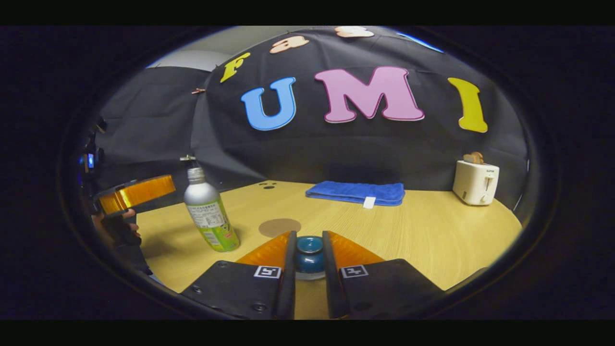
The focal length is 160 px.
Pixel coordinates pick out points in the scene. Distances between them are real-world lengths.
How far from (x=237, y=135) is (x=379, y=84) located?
0.789 m

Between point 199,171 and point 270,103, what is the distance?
1.874 ft

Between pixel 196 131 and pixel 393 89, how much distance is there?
1.212 meters

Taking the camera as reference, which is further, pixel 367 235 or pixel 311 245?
pixel 367 235

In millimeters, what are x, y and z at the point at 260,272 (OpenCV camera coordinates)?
(-26, 59, 64)

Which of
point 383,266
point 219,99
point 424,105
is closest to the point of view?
point 383,266

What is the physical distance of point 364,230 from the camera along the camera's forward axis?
29.6cm

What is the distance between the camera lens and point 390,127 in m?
0.436

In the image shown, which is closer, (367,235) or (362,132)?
(367,235)

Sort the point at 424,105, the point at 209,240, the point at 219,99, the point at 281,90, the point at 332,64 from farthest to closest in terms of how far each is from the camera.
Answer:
the point at 219,99
the point at 281,90
the point at 332,64
the point at 424,105
the point at 209,240

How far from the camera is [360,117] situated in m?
0.476

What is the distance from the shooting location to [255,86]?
0.607 meters

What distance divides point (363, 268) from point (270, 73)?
82.8cm

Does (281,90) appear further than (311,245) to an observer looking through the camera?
Yes

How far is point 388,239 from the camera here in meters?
0.246

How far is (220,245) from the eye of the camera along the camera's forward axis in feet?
0.705

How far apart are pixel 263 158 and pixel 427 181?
2.542 feet

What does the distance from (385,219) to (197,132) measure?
4.044ft

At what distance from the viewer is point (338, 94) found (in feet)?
1.556

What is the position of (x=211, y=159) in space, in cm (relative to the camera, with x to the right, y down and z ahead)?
(-68.2, -14.2, 89.8)

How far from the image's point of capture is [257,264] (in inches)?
3.10

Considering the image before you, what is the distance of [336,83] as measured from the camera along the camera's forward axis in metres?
0.456

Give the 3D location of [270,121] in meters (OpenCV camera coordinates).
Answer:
(-0.180, -0.302, 0.654)
